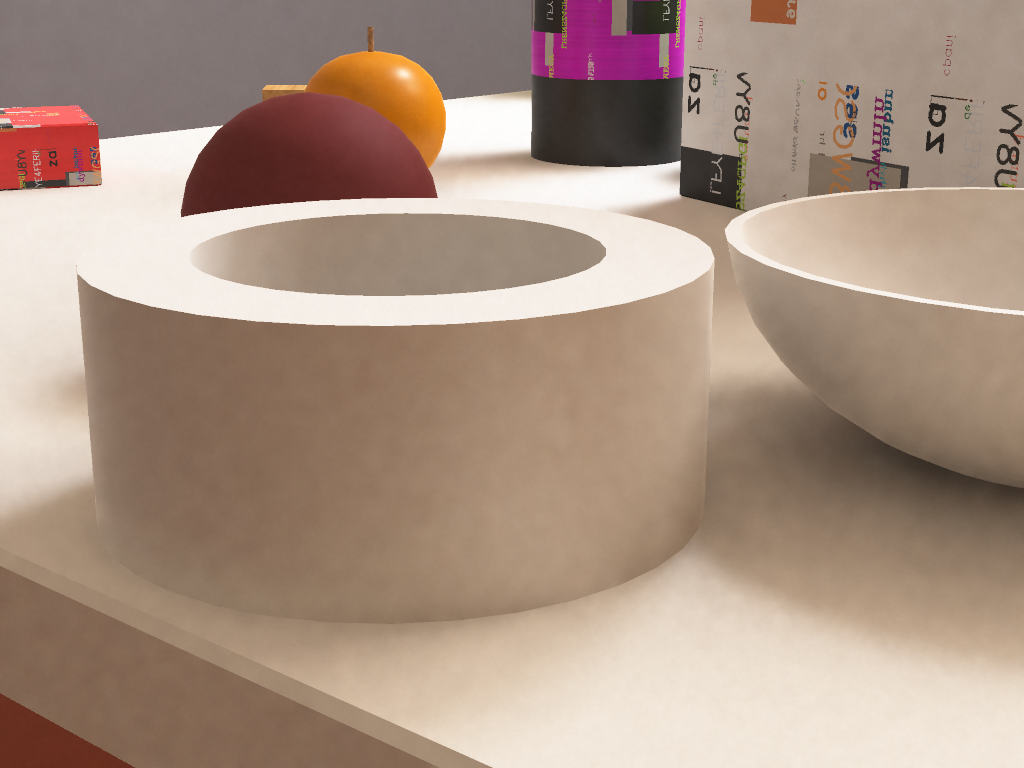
how far away is point (586, 306) from the camera in this shot Answer: Approximately 23.5cm.
How far away does point (81, 687) sit from the point where this was shot? Answer: Approximately 25.5cm.
how far away is point (933, 693) from the camera in this shot Answer: Approximately 21.5cm.
i need the depth for point (383, 290) Answer: Approximately 31.9cm.
how far apart point (586, 306) and point (933, 693) Answer: Approximately 7.7cm.
Please tell me the depth of point (155, 129) as seen from the camera. Answer: Approximately 386.9cm.
Kindly provide the distance between point (529, 587) and point (81, 687). Answer: Approximately 7.9cm.
What depth does the camera see point (589, 59) at? Answer: Approximately 69.9cm.
